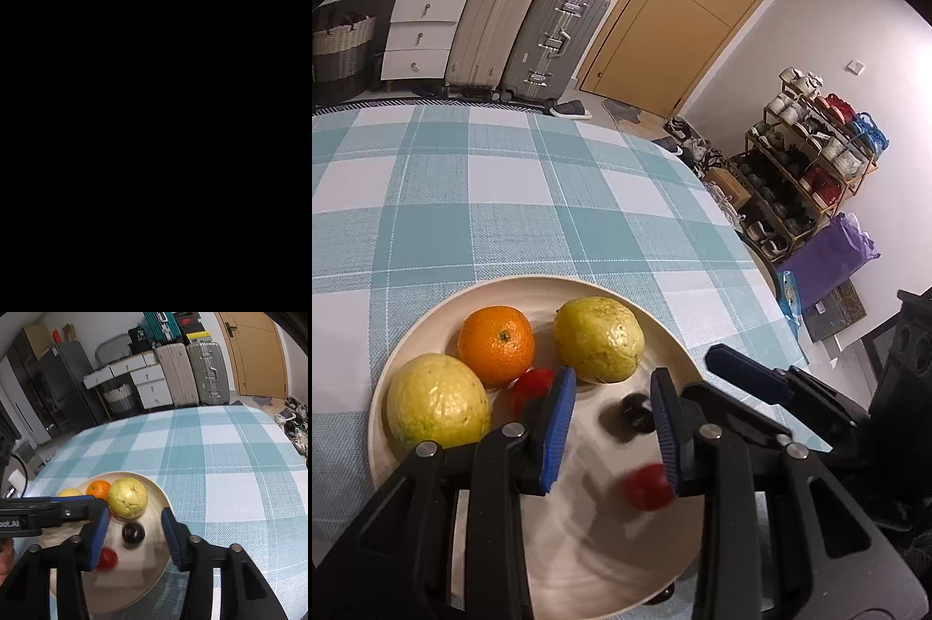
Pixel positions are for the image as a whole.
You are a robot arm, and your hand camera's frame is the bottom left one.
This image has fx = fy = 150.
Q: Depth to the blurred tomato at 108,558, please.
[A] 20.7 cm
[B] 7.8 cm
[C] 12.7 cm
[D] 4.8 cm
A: C
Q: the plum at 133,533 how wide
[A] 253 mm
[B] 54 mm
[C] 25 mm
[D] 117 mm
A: C
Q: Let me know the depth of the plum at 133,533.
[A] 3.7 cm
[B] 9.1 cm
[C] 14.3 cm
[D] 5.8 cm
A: C
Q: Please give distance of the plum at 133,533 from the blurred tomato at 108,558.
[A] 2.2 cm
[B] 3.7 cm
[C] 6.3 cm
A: B
